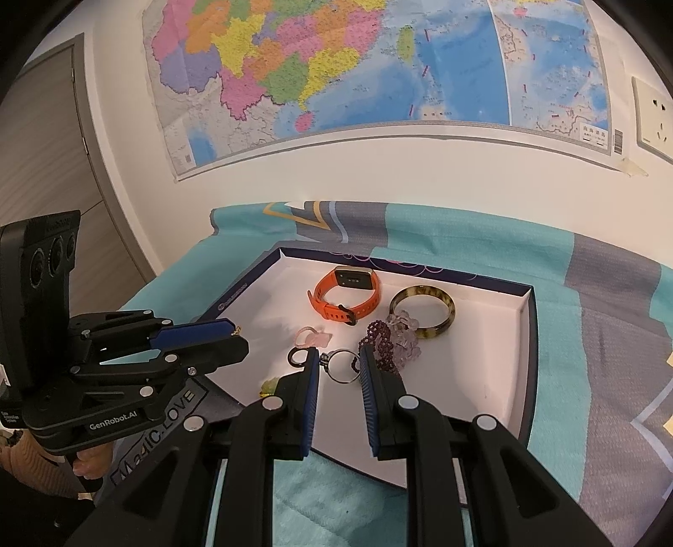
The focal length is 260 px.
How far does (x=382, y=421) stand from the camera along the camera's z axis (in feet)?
0.24

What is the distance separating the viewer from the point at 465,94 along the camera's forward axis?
0.20m

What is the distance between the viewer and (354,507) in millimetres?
118

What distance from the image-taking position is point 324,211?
15.15 inches

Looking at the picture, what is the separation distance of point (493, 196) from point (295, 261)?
0.865ft

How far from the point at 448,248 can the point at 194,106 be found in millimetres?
575

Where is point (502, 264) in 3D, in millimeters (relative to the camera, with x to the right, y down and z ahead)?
(202, -33, 271)

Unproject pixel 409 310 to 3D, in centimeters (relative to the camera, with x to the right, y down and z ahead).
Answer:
(6.8, 1.9, 23.7)

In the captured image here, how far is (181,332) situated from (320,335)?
120 mm

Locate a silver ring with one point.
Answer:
(343, 366)

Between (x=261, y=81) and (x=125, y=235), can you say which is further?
(x=125, y=235)

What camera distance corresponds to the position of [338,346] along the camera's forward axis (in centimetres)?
22.3

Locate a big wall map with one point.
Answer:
[336,63]

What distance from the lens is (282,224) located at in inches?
17.72

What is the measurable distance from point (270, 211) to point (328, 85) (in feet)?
0.81

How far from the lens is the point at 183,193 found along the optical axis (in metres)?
0.62

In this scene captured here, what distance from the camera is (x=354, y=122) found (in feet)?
0.94

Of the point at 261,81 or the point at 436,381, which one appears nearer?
the point at 436,381

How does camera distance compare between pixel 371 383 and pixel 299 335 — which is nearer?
pixel 371 383
